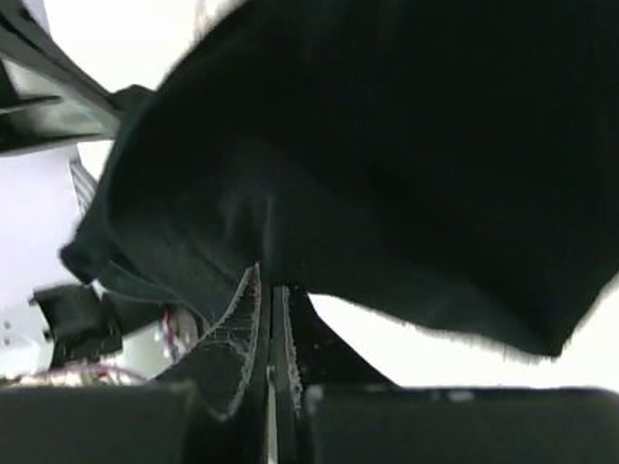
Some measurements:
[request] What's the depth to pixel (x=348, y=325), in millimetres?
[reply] 379 millimetres.
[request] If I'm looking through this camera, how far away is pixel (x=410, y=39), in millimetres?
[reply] 240 millimetres.
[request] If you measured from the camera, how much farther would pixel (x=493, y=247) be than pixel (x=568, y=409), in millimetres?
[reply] 201 millimetres.
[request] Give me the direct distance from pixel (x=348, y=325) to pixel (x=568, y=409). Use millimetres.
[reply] 349 millimetres.
